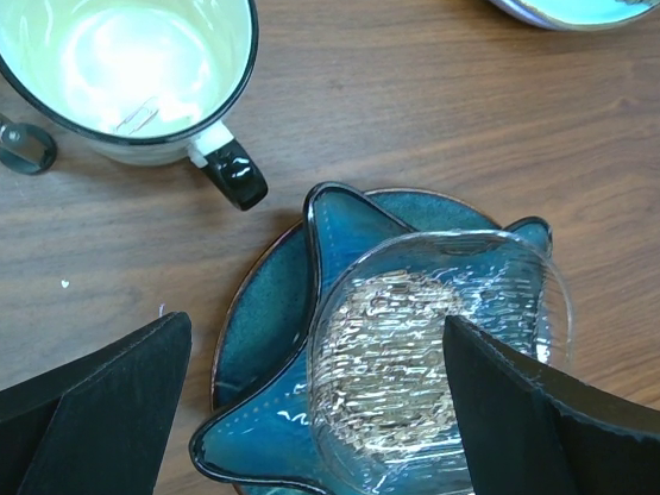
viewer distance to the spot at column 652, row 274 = 14.0 in
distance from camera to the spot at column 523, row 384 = 3.4 in
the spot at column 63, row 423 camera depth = 3.1 in
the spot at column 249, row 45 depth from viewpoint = 6.6 in
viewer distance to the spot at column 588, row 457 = 2.5 in
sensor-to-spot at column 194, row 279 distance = 9.8 in
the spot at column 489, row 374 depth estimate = 4.0 in
